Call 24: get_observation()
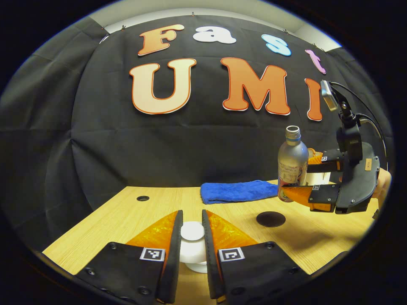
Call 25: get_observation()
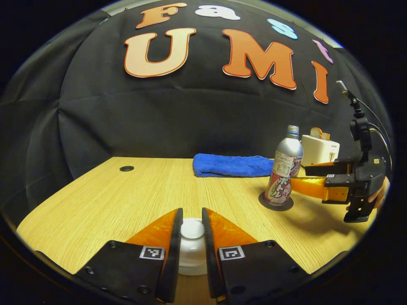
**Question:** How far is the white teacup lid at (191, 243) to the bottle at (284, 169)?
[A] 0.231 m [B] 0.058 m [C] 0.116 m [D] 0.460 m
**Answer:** A

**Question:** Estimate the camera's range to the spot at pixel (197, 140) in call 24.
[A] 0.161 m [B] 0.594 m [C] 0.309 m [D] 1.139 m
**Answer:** B

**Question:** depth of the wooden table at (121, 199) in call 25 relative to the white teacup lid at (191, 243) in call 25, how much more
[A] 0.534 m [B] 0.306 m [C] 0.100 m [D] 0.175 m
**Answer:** D

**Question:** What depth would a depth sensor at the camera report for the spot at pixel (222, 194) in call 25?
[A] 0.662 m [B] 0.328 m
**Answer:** B

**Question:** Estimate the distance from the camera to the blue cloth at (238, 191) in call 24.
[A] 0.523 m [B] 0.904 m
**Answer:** A

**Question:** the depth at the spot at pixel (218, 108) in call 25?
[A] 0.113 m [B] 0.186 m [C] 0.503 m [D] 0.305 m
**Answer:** C

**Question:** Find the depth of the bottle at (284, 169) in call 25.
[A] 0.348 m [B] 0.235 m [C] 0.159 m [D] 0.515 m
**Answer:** B

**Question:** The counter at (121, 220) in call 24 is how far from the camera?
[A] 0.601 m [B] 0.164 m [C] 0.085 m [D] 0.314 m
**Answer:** D

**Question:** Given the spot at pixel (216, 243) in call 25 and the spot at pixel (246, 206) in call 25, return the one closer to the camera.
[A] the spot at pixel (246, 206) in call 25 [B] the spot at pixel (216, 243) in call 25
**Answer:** B

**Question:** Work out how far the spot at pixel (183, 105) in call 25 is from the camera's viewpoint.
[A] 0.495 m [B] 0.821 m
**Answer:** A

